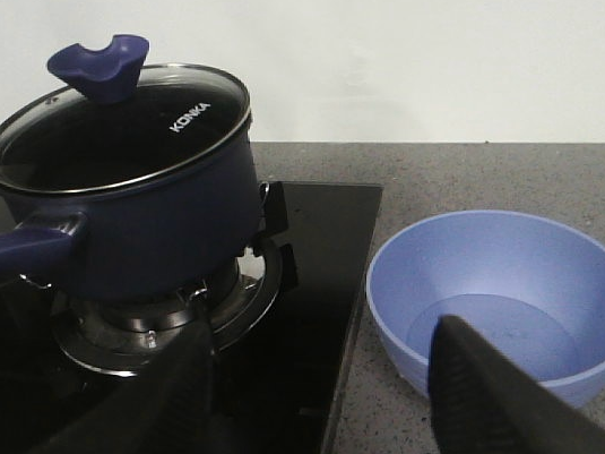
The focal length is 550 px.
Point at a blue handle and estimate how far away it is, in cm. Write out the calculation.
Position in the image: (103, 75)
Endpoints: (97, 51), (108, 104)
Apparent span = √((108 - 97)² + (104 - 51)²) = 54 px
Physical span ≈ 3.3 cm
Distance from the camera = focal length × physical span / apparent span = 550 × 3.3 / 54 = 33.6 cm
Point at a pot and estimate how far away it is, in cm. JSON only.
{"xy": [123, 173], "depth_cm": 31.1}
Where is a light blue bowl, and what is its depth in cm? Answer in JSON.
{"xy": [536, 284], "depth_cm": 36.9}
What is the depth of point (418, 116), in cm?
62.0
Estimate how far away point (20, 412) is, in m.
0.36
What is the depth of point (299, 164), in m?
0.62
